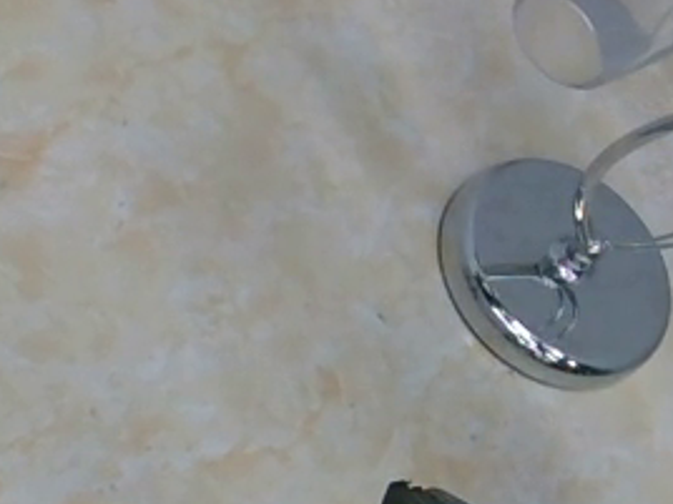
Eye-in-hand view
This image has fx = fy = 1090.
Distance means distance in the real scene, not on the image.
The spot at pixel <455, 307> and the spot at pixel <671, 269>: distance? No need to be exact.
The real-world distance between the spot at pixel <455, 307> and the spot at pixel <671, 269> is approximately 17 centimetres.
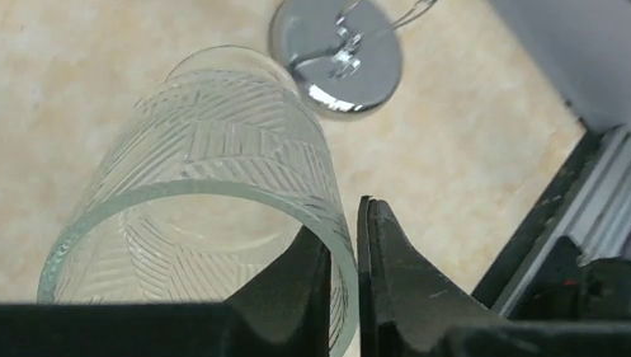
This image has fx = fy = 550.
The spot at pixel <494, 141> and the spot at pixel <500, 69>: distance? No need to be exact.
The real-world distance between the spot at pixel <494, 141> and the spot at pixel <500, 69> is approximately 10 centimetres.
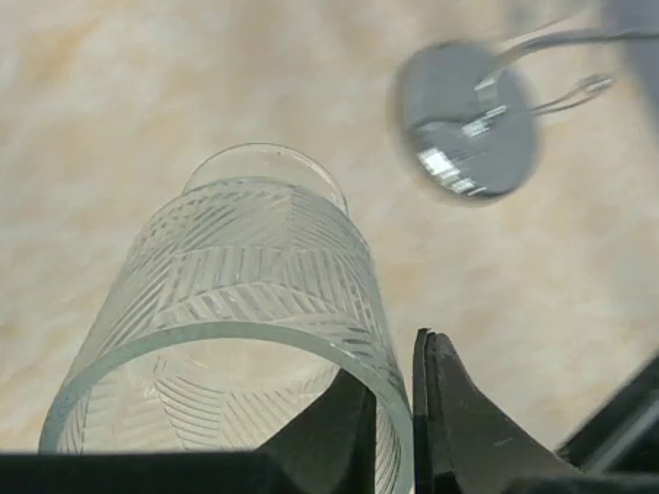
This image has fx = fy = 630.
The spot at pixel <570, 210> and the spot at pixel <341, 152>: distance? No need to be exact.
The real-world distance between the spot at pixel <570, 210> and the spot at pixel <341, 152> is approximately 24 centimetres.
